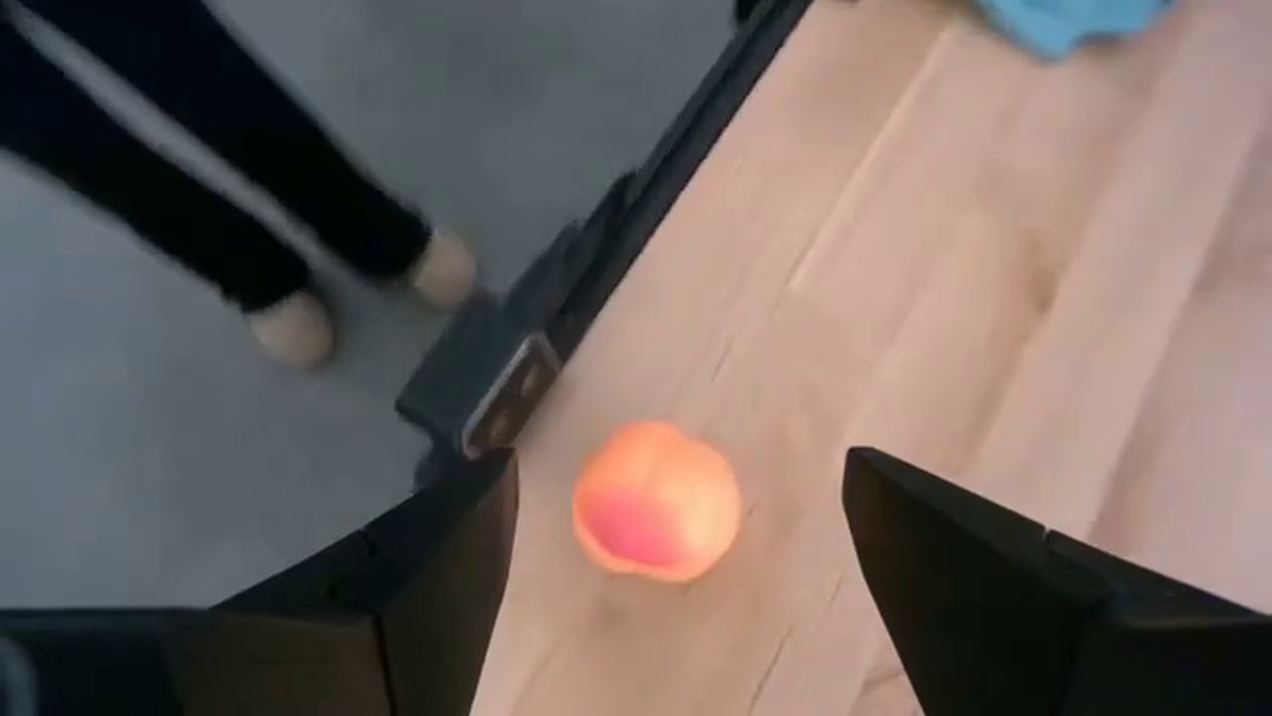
how wide would u say the small round peach-orange toy fruit at 656,490 is
Answer:
About 2.1 inches.
What is the distance between the camera and the teal cloth at 1054,32?
Answer:
About 11.0 inches.
the depth at the small round peach-orange toy fruit at 656,490?
Answer:
About 7.5 inches.
